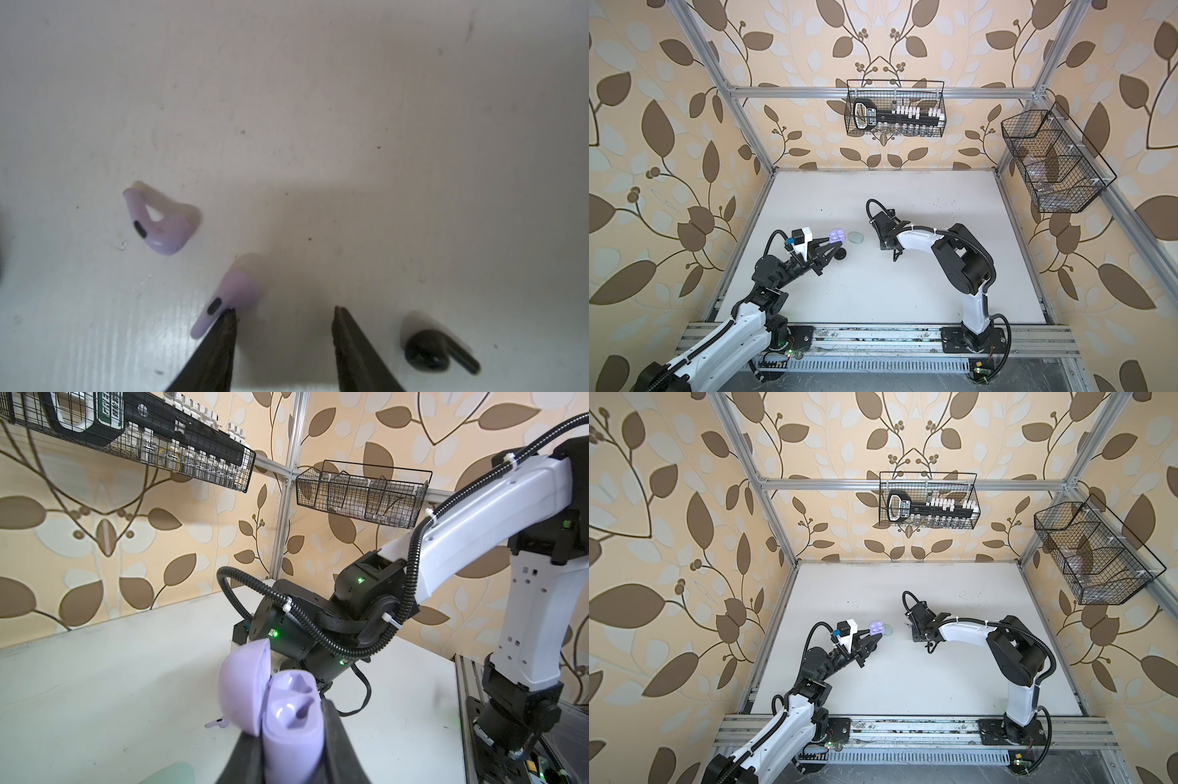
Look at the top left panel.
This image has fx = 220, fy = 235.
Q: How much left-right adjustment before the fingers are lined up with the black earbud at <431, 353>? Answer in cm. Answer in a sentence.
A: The off-center distance of the black earbud at <431, 353> from the gripper centerline is 6.1 cm right.
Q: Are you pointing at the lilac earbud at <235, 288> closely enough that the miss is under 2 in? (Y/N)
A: Y
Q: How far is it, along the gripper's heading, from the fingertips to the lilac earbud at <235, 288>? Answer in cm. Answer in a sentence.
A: The lilac earbud at <235, 288> lies ahead of the gripper tips, along the gripper axis, by 0.9 cm.
